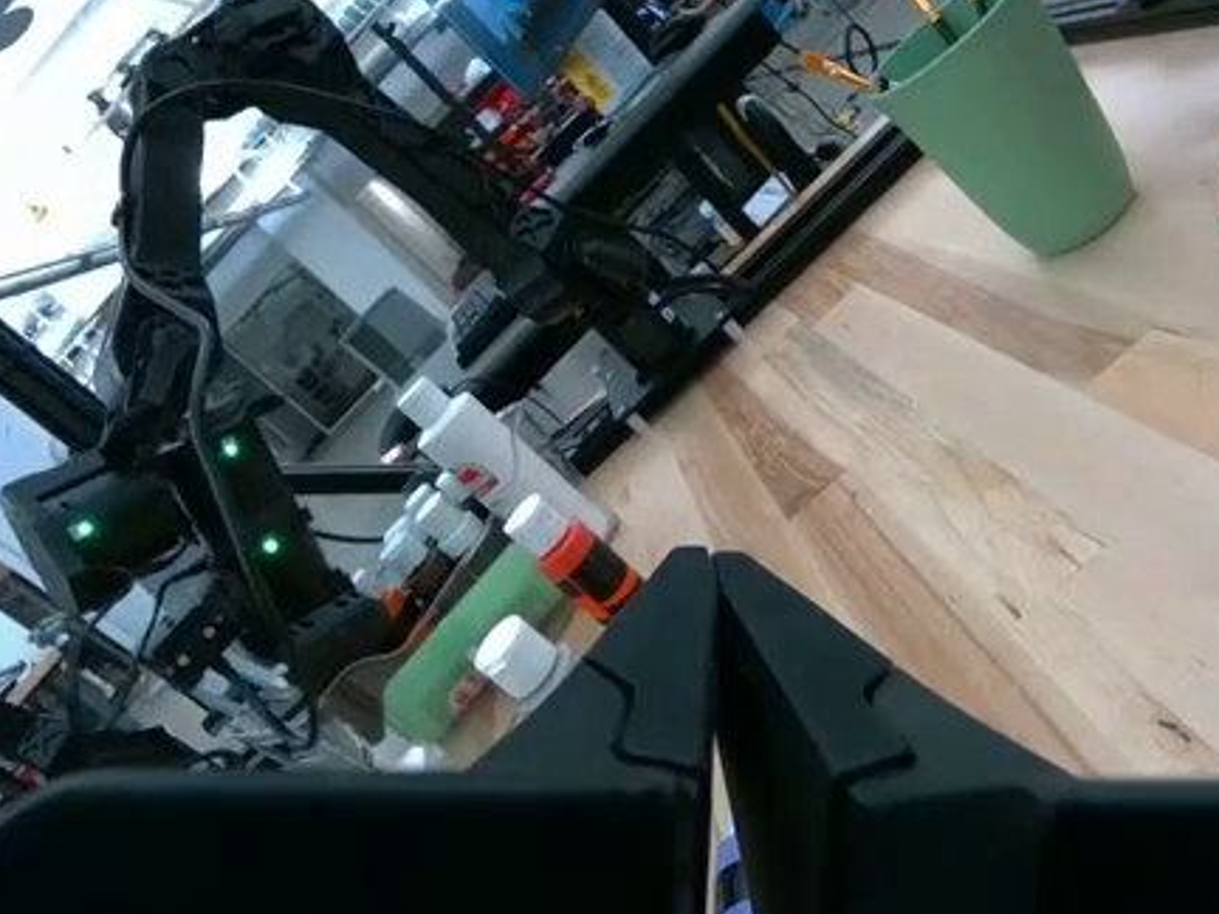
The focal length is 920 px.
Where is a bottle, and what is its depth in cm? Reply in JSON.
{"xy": [472, 444], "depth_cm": 59.4}
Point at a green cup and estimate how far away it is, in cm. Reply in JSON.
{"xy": [986, 100], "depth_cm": 41.0}
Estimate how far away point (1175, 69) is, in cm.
51.2
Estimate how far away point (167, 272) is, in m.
0.520
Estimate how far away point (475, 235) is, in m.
0.687
